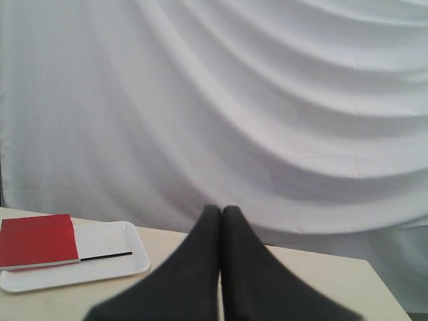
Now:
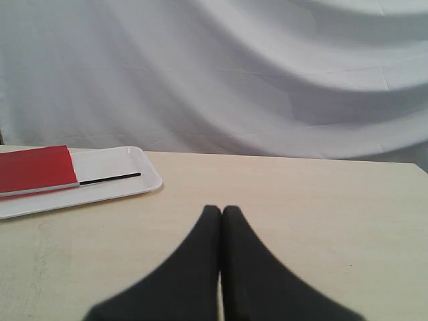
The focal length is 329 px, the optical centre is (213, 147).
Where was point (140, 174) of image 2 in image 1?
[131, 253]
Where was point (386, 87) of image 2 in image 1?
[356, 175]
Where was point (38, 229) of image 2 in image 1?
[45, 305]
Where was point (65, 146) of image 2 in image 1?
[68, 216]
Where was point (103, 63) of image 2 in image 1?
[108, 127]
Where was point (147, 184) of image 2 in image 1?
[137, 266]
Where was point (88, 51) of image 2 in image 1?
[96, 115]
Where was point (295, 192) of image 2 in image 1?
hidden
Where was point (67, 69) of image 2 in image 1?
[74, 128]
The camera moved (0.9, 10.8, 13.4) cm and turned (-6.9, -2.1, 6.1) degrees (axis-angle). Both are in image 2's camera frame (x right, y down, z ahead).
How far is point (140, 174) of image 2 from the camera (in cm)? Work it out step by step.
Match in image 1: (131, 253)
Lens distortion: small
Corrected for the turn = (131, 253) rotated by (6.9, 2.1, -6.1) degrees = (155, 217)
Disparity in y = 217 − 174 = 43 px
Pixels from centre = 217 − 147 = 70 px
Depth = (focal length × move down − pixels from centre × move ahead) / disparity = (329 × 10.8 − 70 × 13.4) / 43 = (3553.2 − 938) / 43 = 2615.2 / 43 = 60.8 cm
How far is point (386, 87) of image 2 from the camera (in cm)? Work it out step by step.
Match in image 1: (356, 175)
Lens distortion: small
Corrected for the turn = (356, 175) rotated by (6.9, 2.1, -6.1) degrees = (371, 119)
Disparity in y = 119 − 87 = 32 px
Pixels from centre = 119 − 147 = -28 px
Depth = (focal length × move down − pixels from centre × move ahead) / disparity = (329 × 10.8 − (-28) × 13.4) / 32 = (3553.2 − (-375.2)) / 32 = 3928.4 / 32 = 122.8 cm
